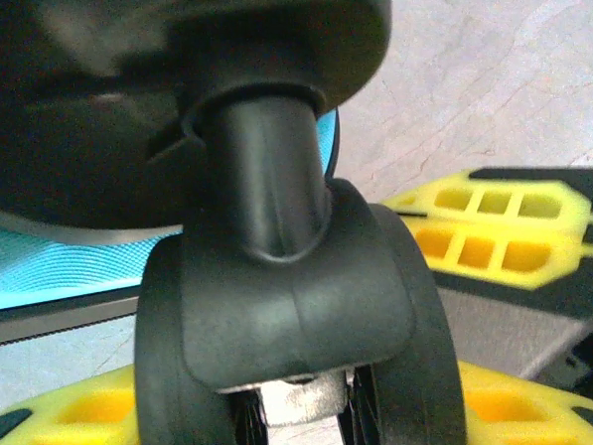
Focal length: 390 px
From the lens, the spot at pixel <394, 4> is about 11.1 in away.
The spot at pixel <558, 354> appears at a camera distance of 3.5 in.
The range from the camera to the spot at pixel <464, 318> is 3.9 in.
